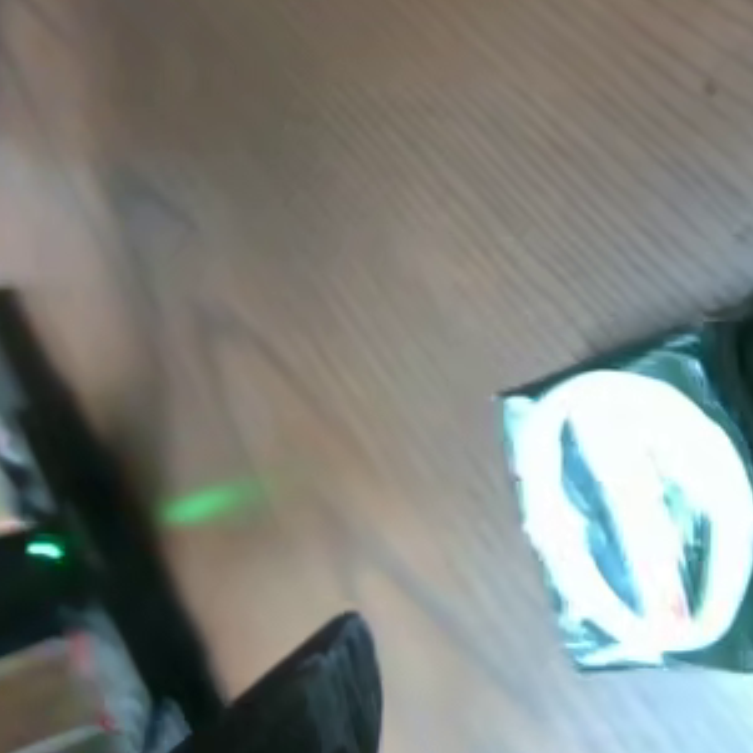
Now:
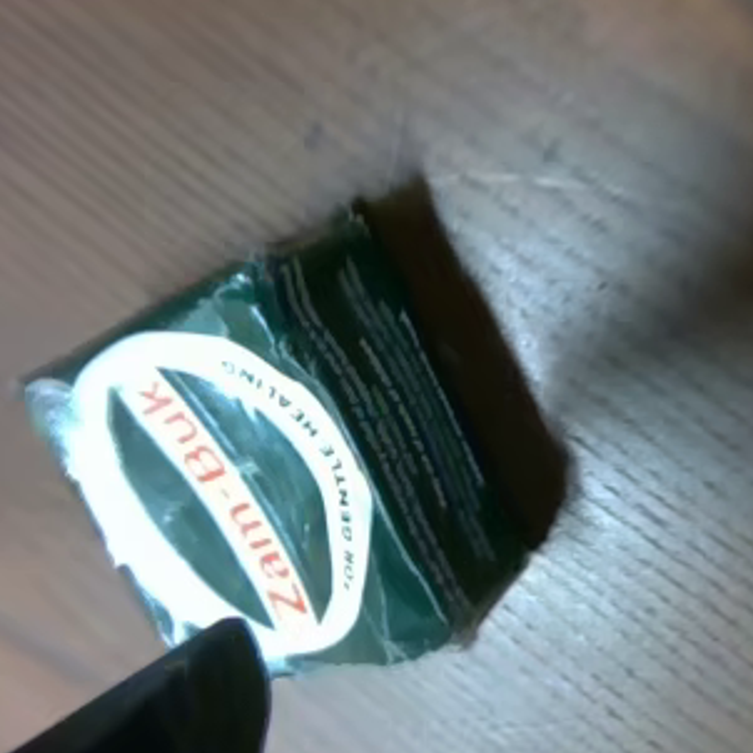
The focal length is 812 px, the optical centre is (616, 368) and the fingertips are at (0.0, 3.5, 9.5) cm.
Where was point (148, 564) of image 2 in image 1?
[558, 554]
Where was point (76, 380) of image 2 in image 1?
[540, 400]
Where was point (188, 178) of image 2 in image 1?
[639, 259]
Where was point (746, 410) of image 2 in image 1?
out of view
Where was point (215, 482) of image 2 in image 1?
[631, 496]
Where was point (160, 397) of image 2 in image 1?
[603, 422]
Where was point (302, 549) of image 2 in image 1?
[691, 562]
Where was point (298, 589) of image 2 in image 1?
[680, 595]
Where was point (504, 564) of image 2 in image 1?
out of view
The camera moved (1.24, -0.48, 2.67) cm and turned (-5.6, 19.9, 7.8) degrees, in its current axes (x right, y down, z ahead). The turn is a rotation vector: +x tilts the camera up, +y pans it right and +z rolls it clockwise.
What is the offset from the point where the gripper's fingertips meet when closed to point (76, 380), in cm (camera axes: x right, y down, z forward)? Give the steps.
Match in image 1: (540, 400)
Lens distortion: small
With the camera's turn undone = (540, 400) rotated by (5.6, -19.9, -7.8) degrees = (234, 351)
Disparity in x = 234 - 76 = 158 px
Pixels from centre = 234 - 616 = -382 px
Depth = (focal length * move right - pixels from centre * move ahead) / disparity = (812 * 1.24 - (-382) * 2.67) / 158 = (1006.88 - (-1019.94)) / 158 = 2026.82 / 158 = 12.8 cm
Right of the camera = (x - centre x) * depth / focal length = (76 - 616) * 12.8 / 812 = -8.5 cm
Down from the camera = (y - centre y) * depth / focal length = (380 - 368) * 12.8 / 812 = 0.2 cm
From the fingertips = (right, down, depth) - fingertips = (-8.5, 0.2, 12.8) - (0.0, 3.5, 9.5) = (-8.5, -3.3, 3.3) cm
Between the fingers? no
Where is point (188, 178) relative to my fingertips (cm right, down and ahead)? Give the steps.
Match in image 1: (639, 259)
Lens distortion: small
With the camera's turn undone = (639, 259) rotated by (5.6, -19.9, -7.8) degrees = (324, 186)
Disparity in x = 324 - 188 = 136 px
Pixels from centre = 324 - 616 = -292 px
Depth = (focal length * move right - pixels from centre * move ahead) / disparity = (812 * 1.24 - (-292) * 2.67) / 136 = (1006.88 - (-779.64)) / 136 = 1786.52 / 136 = 13.1 cm
Right of the camera = (x - centre x) * depth / focal length = (188 - 616) * 13.1 / 812 = -6.9 cm
Down from the camera = (y - centre y) * depth / focal length = (178 - 368) * 13.1 / 812 = -3.1 cm
From the fingertips = (right, down, depth) - fingertips = (-6.9, -3.1, 13.1) - (0.0, 3.5, 9.5) = (-6.9, -6.6, 3.6) cm
Between the fingers? no
